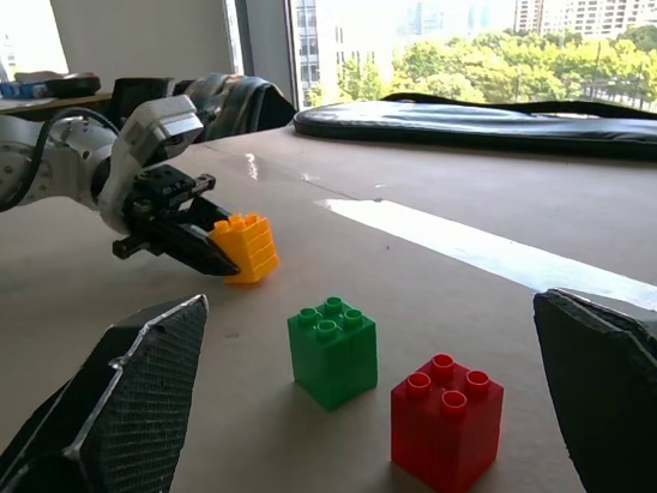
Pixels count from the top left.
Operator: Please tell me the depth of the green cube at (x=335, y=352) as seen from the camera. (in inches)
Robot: The camera is 8.4 in from the green cube at (x=335, y=352).
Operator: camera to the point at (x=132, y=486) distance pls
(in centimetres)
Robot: It's about 6.6 cm away.
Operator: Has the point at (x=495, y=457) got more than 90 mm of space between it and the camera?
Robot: Yes.
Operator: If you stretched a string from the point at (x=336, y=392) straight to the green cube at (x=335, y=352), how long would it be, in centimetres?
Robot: About 2.3 cm apart.
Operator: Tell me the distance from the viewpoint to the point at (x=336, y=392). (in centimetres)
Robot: The camera is 22.1 cm from the point at (x=336, y=392).
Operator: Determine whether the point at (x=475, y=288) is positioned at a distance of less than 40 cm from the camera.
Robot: Yes.
